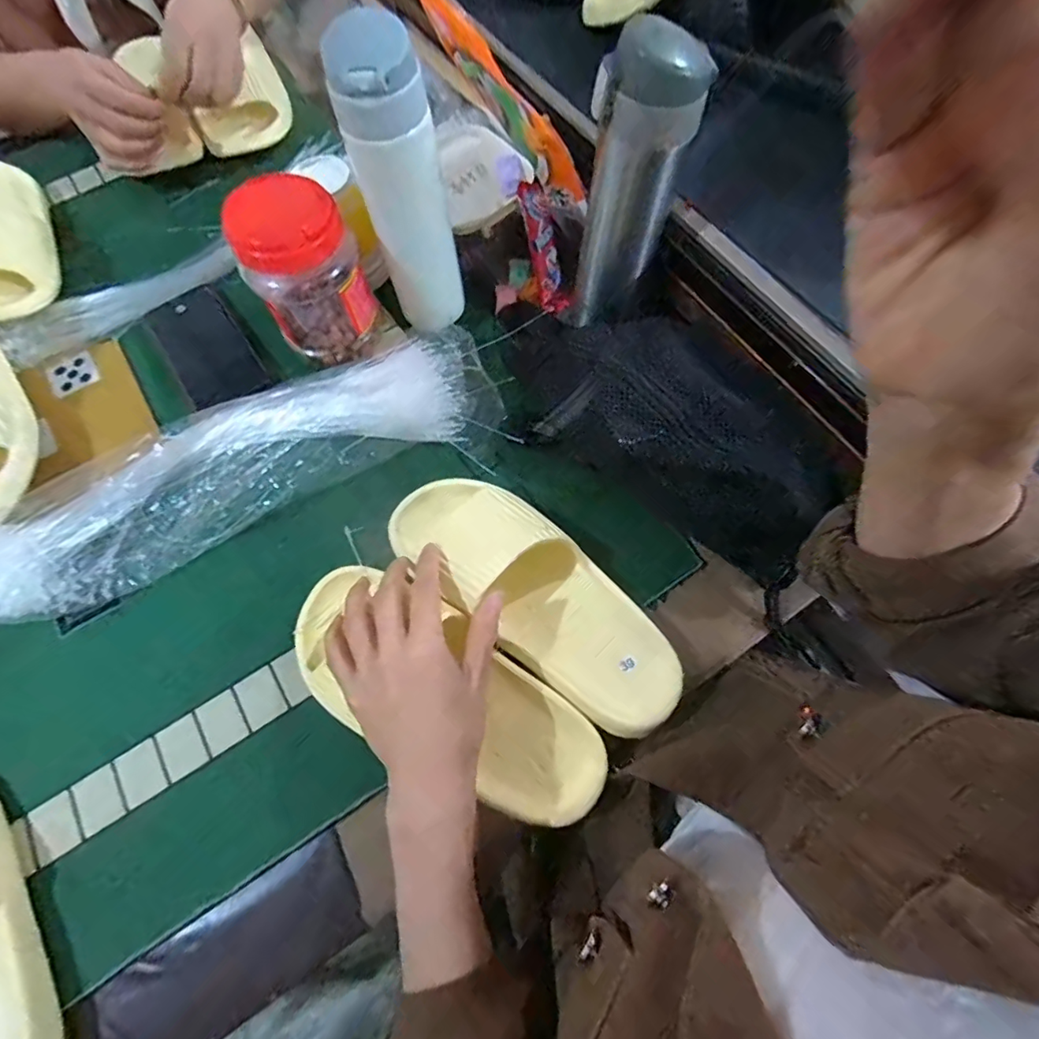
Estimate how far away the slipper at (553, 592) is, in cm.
38.2
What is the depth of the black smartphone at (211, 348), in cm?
51.5
